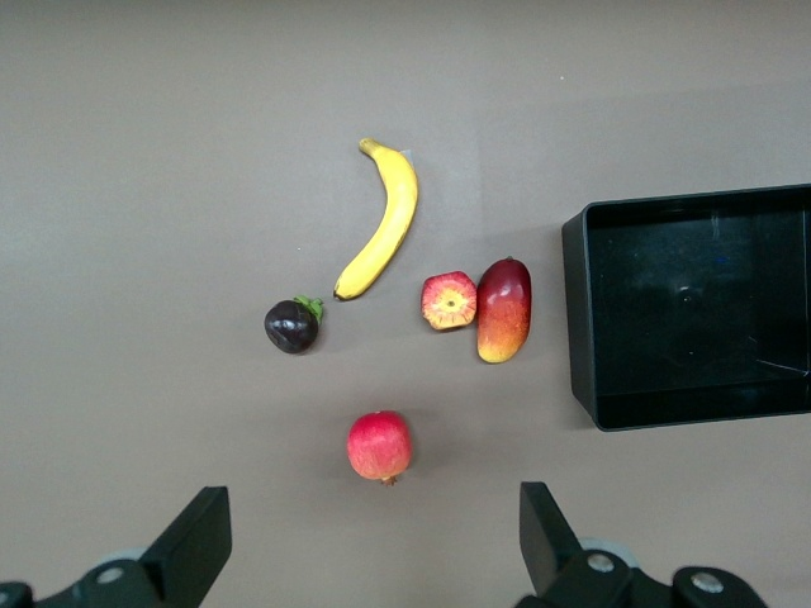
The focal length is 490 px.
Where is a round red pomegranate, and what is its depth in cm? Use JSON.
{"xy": [378, 442], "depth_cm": 56.0}
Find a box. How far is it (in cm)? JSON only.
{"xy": [688, 285], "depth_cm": 60.3}
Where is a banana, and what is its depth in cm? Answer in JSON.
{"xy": [398, 176], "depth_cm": 56.0}
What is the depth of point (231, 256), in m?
0.60
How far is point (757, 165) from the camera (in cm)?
59.3
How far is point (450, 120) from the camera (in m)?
0.59
